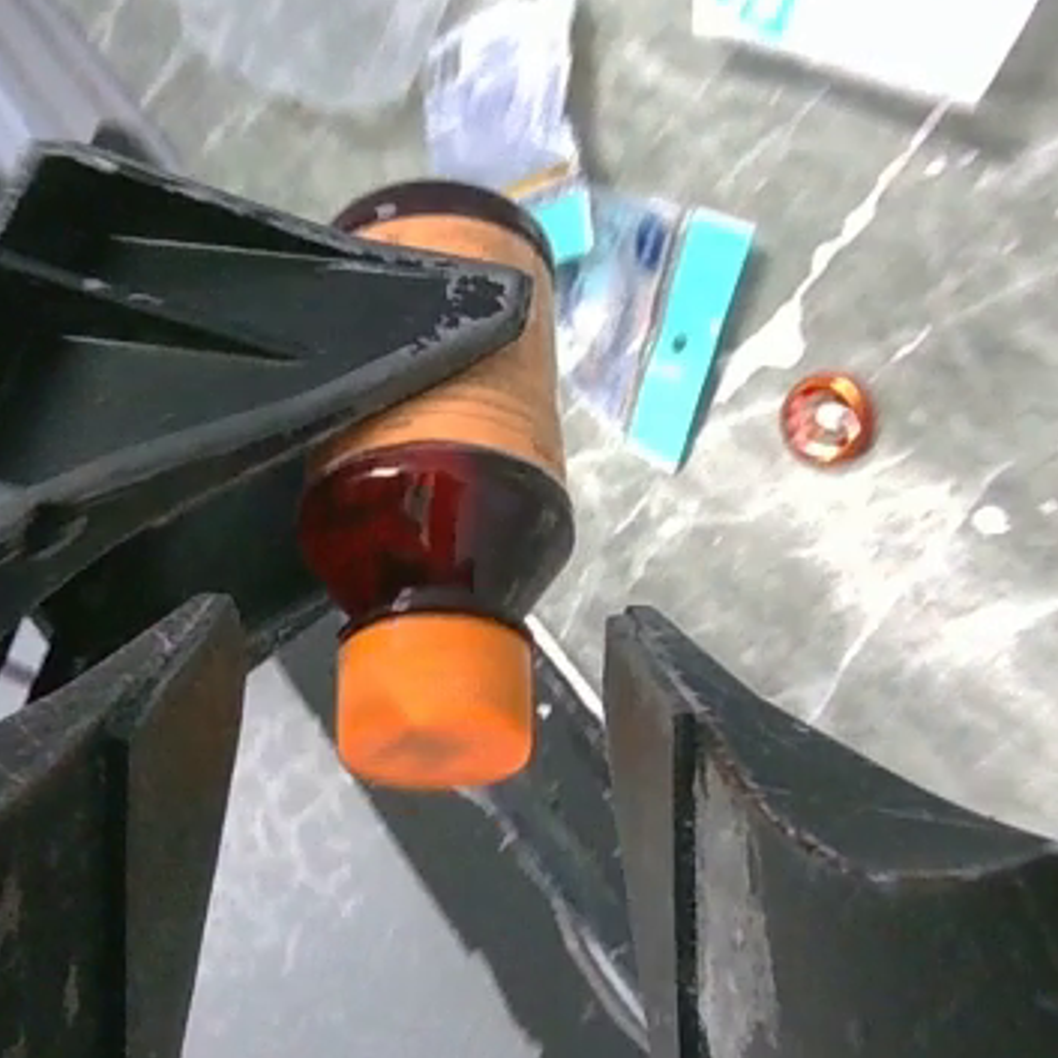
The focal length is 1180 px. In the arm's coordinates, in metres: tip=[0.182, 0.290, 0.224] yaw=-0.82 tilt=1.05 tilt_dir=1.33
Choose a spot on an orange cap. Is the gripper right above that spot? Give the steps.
Orange cap: pixel (436, 687)
Spot straight below the gripper: (1026, 501)
Error right in the image ≈ -0.009 m
Error up in the image ≈ -0.013 m
Image right, in the arm's axes = (cos(yaw), sin(yaw)) = (cos(-0.82), sin(-0.82)) = (0.682, -0.731)
Image up, in the arm's axes = (-sin(yaw), cos(yaw)) = (0.731, 0.682)
Move = error right * image right + error up * image up = -0.009 * (0.682, -0.731) + (-0.013) * (0.731, 0.682) = (-0.016, -0.002) m
Goal = tip + move = (0.182, 0.290) + (-0.016, -0.002) = (0.166, 0.288) m
Length of the move = sqrt((-0.016)^2 + (-0.002)^2) = 0.016 m
Lined up (within 0.02 m)? 0.016 < 0.02, so yes
